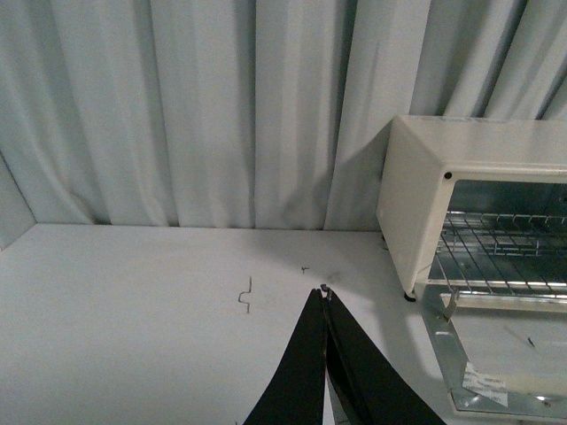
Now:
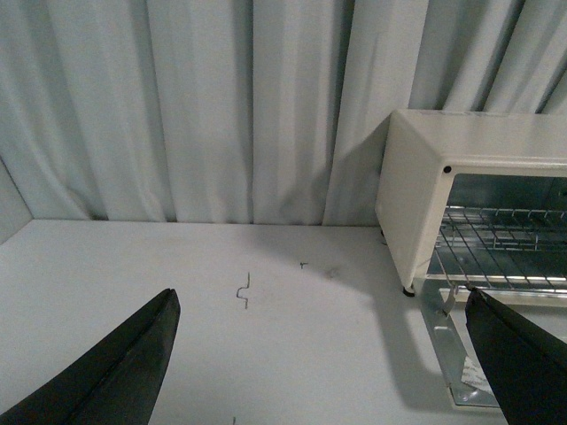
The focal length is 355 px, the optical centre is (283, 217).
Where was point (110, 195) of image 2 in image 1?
[112, 199]
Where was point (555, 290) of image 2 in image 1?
[555, 296]
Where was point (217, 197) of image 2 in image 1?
[219, 202]
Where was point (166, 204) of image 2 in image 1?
[168, 208]
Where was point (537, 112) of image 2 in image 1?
[537, 118]
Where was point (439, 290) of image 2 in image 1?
[440, 295]
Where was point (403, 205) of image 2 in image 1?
[404, 211]
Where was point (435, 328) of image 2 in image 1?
[436, 334]
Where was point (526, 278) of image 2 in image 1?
[527, 283]
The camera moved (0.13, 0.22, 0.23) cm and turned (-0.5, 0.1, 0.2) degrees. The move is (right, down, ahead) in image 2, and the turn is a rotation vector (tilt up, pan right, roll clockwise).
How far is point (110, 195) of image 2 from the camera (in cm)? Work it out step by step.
Match in image 1: (112, 199)
Lens distortion: small
Corrected for the turn = (112, 199) rotated by (0.5, -0.1, -0.2) degrees = (111, 196)
Shift in x = 111 - 110 = 1 px, too small to triangulate
Depth ≈ 57.1 cm
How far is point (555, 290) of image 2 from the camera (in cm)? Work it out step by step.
Match in image 1: (555, 296)
Lens distortion: small
Corrected for the turn = (555, 296) rotated by (0.5, -0.1, -0.2) degrees = (554, 292)
Shift in y = 292 - 290 = 2 px, too small to triangulate
Depth ≈ 40.4 cm
